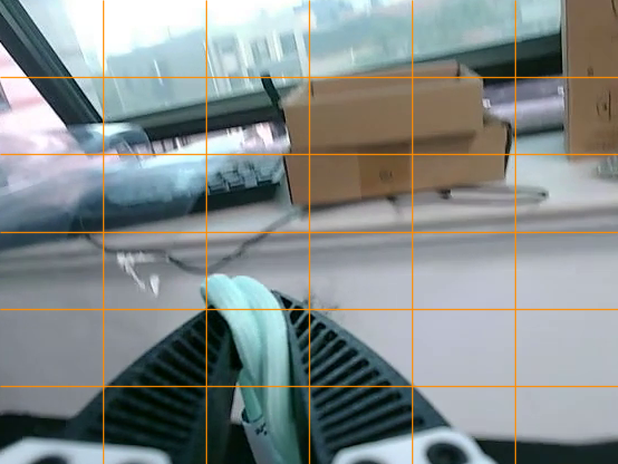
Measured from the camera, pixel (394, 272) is 0.433 metres away.
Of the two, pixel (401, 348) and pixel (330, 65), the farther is pixel (330, 65).
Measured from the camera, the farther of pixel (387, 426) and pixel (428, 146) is pixel (428, 146).
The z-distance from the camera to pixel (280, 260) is 0.444 metres.
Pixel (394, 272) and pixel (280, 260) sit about 0.098 metres from each other.
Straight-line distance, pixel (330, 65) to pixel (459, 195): 0.309 metres.
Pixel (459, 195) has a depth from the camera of 0.402 metres.
